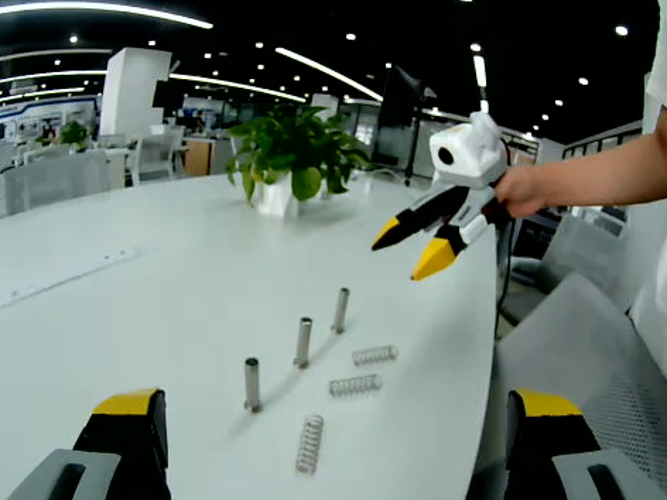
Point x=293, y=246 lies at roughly 60.7 centimeters from the camera.
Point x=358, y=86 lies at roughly 534.5 centimeters from the camera.
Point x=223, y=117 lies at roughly 553.0 centimeters from the camera.
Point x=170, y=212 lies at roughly 69.7 centimeters from the camera.
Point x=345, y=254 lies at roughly 60.8 centimeters from the camera.
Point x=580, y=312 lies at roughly 25.7 centimeters from the camera.
